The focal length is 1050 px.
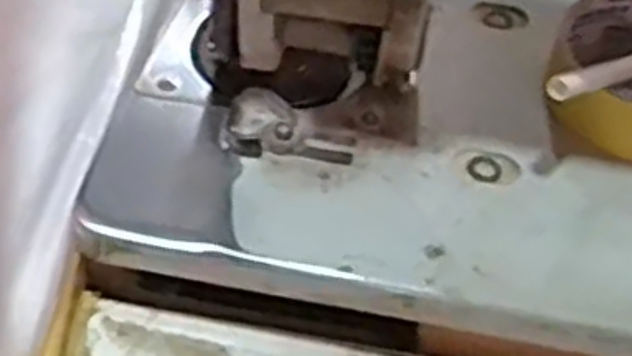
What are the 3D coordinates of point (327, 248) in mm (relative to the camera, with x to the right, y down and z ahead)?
(4, 27, 400)

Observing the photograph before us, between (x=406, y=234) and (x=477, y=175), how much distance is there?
0.047 meters

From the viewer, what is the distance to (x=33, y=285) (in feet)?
1.299

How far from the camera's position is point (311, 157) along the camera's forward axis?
16.93 inches

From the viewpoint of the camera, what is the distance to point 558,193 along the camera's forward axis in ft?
1.409

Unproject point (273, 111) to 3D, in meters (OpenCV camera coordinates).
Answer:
(-0.018, -0.028, 0.439)

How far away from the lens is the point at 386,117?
1.472 ft

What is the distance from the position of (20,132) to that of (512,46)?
0.746 ft

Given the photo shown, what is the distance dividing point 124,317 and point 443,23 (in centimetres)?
20.4

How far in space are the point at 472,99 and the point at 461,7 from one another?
0.214ft

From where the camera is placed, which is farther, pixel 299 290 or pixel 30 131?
pixel 30 131

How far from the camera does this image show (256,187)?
419 mm

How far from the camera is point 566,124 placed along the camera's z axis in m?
0.451

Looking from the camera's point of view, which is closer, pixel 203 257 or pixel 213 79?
pixel 203 257

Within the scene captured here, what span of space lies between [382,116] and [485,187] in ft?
0.179

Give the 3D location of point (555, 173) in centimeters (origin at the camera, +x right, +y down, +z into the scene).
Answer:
(9.8, -0.2, 43.6)

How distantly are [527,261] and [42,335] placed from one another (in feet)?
0.610

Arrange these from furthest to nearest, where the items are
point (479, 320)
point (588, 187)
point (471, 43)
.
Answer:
point (471, 43), point (588, 187), point (479, 320)

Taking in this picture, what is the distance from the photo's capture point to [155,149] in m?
0.431

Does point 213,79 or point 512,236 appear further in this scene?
point 213,79

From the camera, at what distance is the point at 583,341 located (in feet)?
1.275

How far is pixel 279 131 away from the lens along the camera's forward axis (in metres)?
0.435

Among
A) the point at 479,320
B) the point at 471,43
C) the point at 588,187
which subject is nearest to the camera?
the point at 479,320
